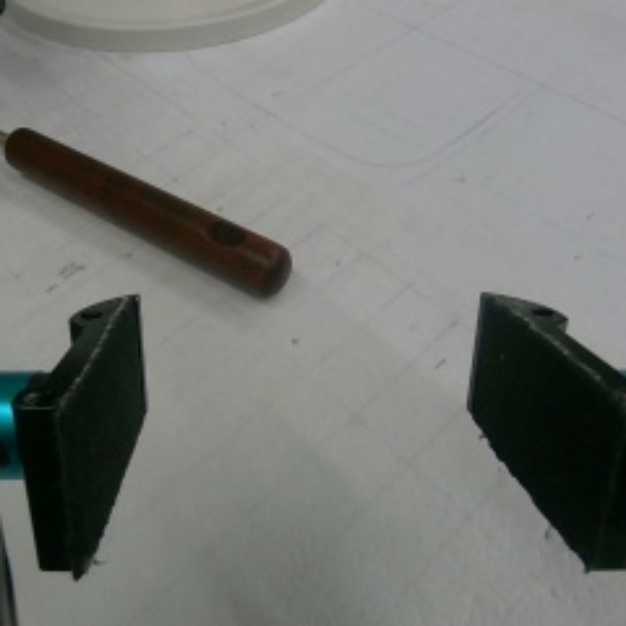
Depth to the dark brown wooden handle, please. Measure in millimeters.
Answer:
182 mm
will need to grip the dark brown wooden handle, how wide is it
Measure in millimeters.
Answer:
17 mm
